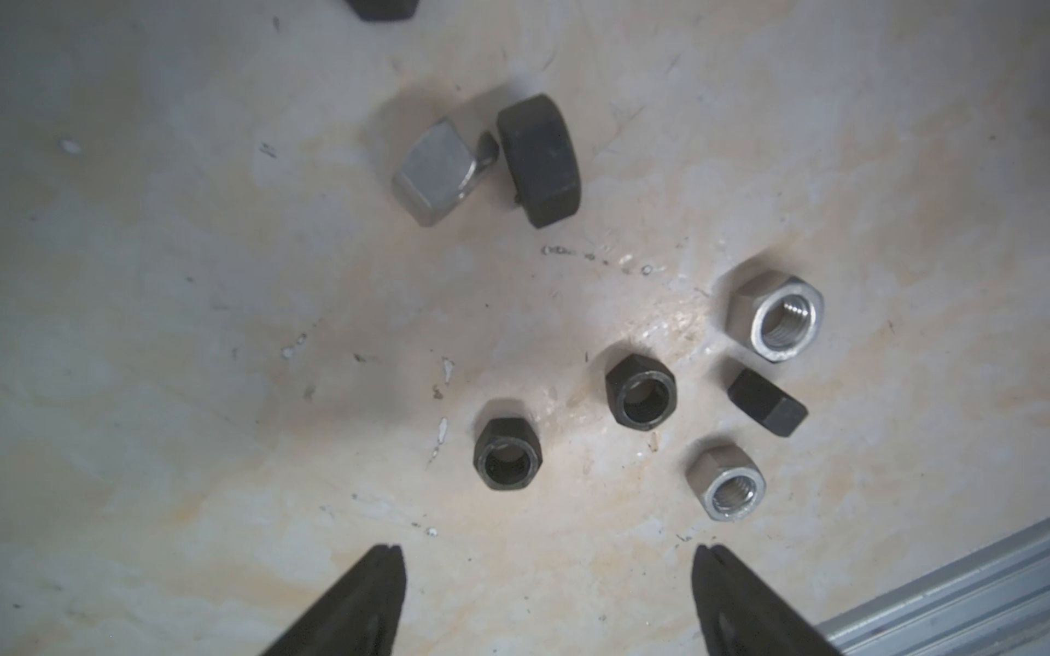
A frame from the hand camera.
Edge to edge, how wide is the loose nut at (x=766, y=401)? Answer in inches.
0.5 in
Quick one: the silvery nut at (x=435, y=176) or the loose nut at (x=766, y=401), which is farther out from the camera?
the loose nut
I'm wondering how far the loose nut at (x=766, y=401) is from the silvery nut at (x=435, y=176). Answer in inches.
4.4 in
